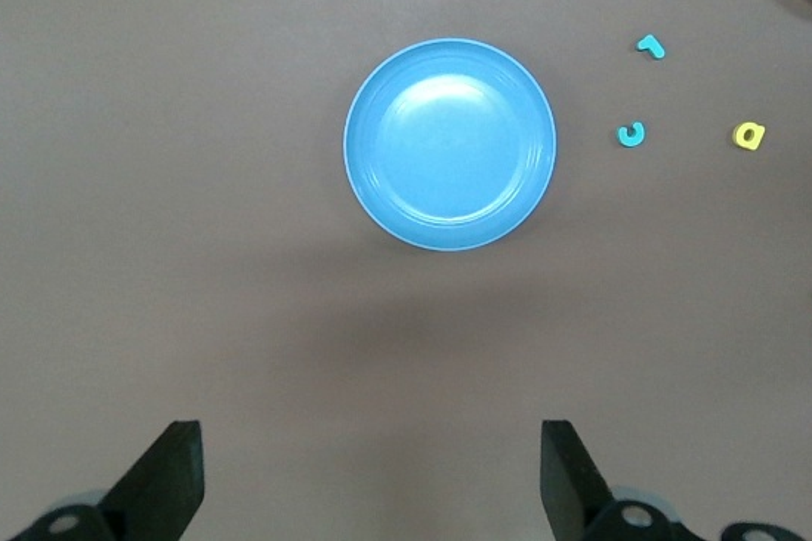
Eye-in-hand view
Figure out the distance from the fingertips to the blue plate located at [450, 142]. (in metres)
0.409m
